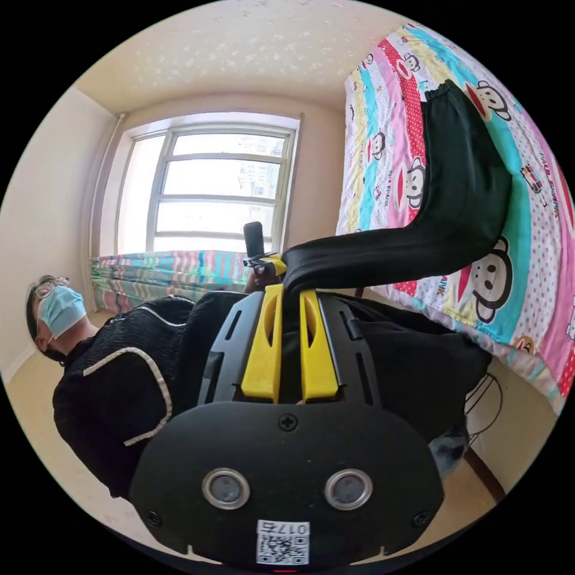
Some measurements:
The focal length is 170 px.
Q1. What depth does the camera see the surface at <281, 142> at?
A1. 4.3 ft

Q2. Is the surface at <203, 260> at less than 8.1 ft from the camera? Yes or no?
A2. yes

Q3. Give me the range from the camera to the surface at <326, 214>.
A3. 4.3 ft

